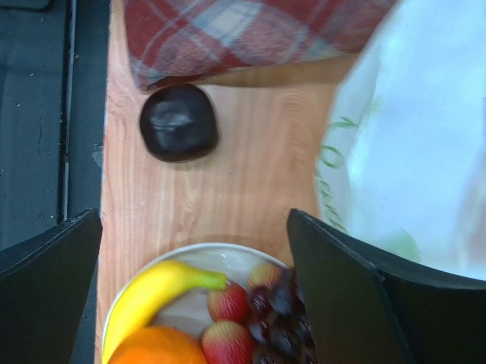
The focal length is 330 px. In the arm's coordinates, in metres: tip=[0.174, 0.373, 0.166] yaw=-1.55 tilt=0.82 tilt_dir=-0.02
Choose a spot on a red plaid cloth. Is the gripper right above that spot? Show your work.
Red plaid cloth: at (196, 38)
Where the gripper would land: (188, 190)
Error right in the image: about 0.006 m
Error up in the image: about 0.120 m
Image right, in the arm's axes = (cos(yaw), sin(yaw)) = (cos(-1.55), sin(-1.55)) = (0.021, -1.000)
Image up, in the arm's axes = (-sin(yaw), cos(yaw)) = (1.000, 0.021)
Move = error right * image right + error up * image up = 0.006 * (0.021, -1.000) + 0.120 * (1.000, 0.021) = (0.120, -0.003) m
Target = tip + move = (0.174, 0.373) + (0.120, -0.003) = (0.294, 0.370) m
Distance to move = sqrt(0.120^2 + (-0.003)^2) = 0.120 m
Lined up (within 0.02 m)? 0.120 >= 0.02, so no
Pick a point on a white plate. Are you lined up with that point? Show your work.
White plate: at (230, 258)
Where the gripper would land: (188, 190)
Error right in the image: about 0.037 m
Error up in the image: about -0.062 m
Image right, in the arm's axes = (cos(yaw), sin(yaw)) = (cos(-1.55), sin(-1.55)) = (0.021, -1.000)
Image up, in the arm's axes = (-sin(yaw), cos(yaw)) = (1.000, 0.021)
Move = error right * image right + error up * image up = 0.037 * (0.021, -1.000) + (-0.062) * (1.000, 0.021) = (-0.061, -0.038) m
Target = tip + move = (0.174, 0.373) + (-0.061, -0.038) = (0.113, 0.335) m
Distance to move = sqrt((-0.061)^2 + (-0.038)^2) = 0.072 m
Lined up (within 0.02 m)? 0.072 >= 0.02, so no
